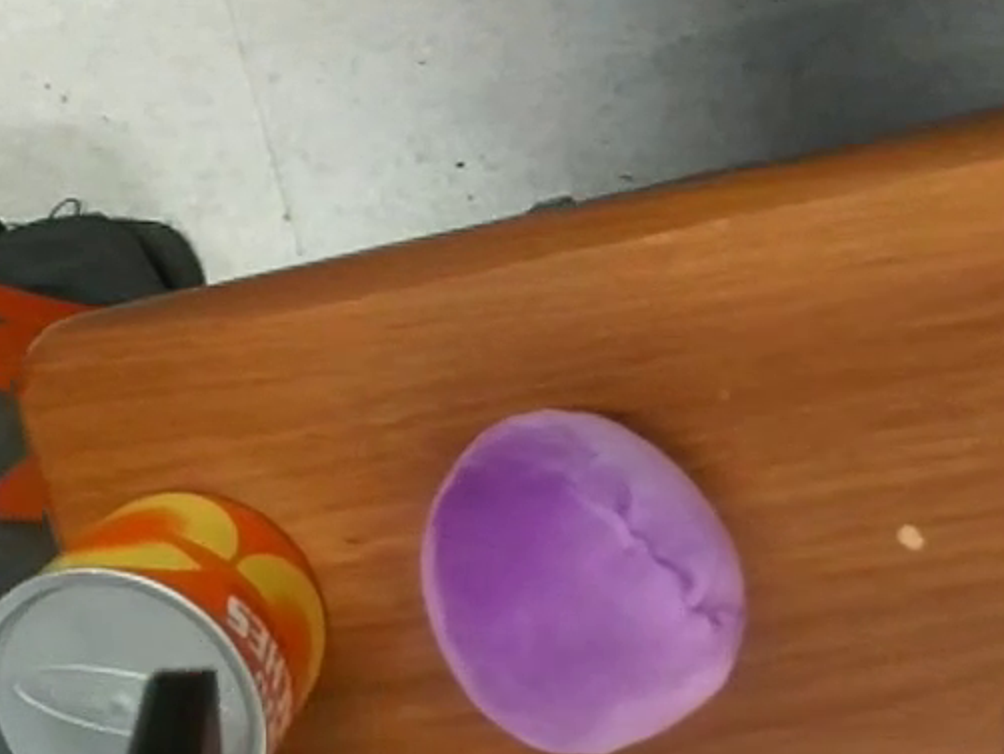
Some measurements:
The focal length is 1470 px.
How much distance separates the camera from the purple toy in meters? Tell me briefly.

The camera is 0.264 m from the purple toy.

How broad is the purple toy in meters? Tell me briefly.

Around 0.057 m, I'd say.

